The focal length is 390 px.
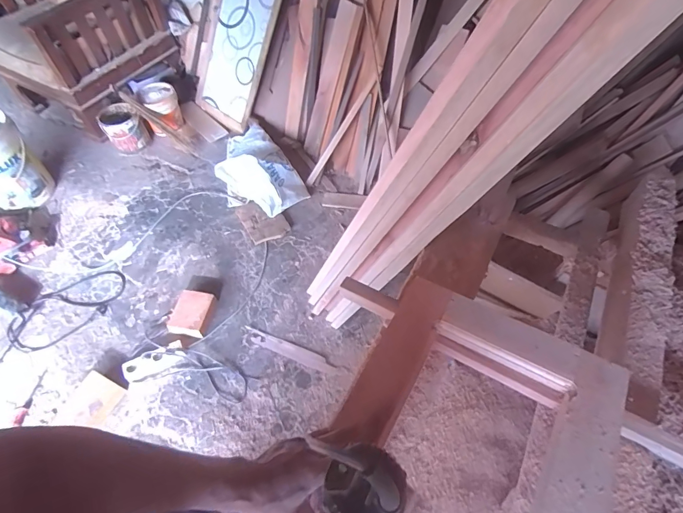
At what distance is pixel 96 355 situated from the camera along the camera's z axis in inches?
55.69

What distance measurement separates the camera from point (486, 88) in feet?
1.81

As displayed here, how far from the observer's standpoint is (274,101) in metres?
2.05

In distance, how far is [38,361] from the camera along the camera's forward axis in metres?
1.41

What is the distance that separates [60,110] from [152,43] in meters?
0.63

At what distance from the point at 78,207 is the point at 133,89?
2.599ft

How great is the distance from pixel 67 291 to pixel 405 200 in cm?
145.3

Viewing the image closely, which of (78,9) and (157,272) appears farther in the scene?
(78,9)

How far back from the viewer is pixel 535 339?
61.8 cm

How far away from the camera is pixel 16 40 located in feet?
5.67

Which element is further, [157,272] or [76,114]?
[76,114]

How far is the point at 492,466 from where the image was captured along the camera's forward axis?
1.02m

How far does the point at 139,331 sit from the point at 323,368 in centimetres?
70.3

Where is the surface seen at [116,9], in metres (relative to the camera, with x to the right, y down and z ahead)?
(-1.112, -1.219, 1.921)

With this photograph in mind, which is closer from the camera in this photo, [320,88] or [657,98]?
[657,98]

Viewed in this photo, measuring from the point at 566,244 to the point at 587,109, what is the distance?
0.91m

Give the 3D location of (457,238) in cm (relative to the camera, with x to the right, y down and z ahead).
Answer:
(25.9, -4.1, 86.8)

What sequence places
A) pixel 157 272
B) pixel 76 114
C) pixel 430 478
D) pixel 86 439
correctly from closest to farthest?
pixel 86 439 → pixel 430 478 → pixel 157 272 → pixel 76 114

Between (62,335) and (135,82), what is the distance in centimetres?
143.5

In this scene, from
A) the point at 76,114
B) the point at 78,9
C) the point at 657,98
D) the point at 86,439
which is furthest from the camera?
the point at 76,114

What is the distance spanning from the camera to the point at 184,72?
2.24 m

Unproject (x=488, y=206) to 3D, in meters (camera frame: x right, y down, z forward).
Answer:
(0.343, -0.117, 0.907)

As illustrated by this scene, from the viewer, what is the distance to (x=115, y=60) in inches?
75.32
